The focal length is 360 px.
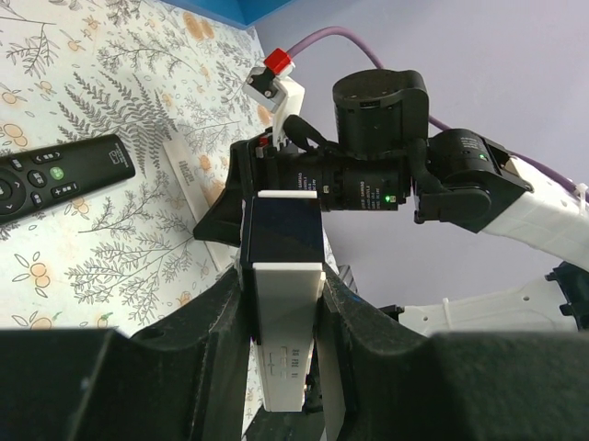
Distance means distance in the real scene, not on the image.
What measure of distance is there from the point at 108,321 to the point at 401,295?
0.67 metres

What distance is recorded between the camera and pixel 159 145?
0.37 meters

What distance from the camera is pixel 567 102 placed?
1.980 ft

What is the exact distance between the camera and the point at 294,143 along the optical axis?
0.33 m

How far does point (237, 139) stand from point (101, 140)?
0.833 feet

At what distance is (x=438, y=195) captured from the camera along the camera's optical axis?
282mm

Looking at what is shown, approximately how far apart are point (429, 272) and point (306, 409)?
0.42 m

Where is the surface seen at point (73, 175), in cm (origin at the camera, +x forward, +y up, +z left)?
(25.5, 3.4, 15.3)

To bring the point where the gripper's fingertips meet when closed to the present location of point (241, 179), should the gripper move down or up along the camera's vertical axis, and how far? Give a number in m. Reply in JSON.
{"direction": "up", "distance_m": 0.057}

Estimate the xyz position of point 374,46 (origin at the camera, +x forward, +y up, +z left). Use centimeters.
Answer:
(67.9, 33.7, -16.4)

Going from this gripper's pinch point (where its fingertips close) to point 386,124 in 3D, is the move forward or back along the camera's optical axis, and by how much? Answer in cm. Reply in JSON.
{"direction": "forward", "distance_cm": 11.8}

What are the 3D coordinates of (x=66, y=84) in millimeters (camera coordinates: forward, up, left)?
(287, 112, 177)

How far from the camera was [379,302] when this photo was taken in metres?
0.83

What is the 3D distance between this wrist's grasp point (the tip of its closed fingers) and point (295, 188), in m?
0.18

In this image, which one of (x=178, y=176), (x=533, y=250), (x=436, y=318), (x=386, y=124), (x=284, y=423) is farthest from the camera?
(x=533, y=250)

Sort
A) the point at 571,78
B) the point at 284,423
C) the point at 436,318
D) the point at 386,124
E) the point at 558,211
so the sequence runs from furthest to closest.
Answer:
the point at 571,78 → the point at 436,318 → the point at 284,423 → the point at 558,211 → the point at 386,124

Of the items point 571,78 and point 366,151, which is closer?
point 366,151

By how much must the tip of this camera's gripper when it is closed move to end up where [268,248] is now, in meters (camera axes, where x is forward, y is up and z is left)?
(-0.048, 0.011, 0.004)

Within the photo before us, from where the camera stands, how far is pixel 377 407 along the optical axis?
5.5 centimetres

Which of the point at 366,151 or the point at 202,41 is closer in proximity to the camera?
the point at 366,151

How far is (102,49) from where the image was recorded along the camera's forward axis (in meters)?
0.33

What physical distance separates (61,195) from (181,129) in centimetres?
19.0

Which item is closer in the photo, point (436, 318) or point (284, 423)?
point (284, 423)

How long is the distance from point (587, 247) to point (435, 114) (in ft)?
1.37

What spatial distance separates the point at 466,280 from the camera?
2.453ft

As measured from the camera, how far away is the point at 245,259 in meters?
0.10

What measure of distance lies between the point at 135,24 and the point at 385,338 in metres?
0.43
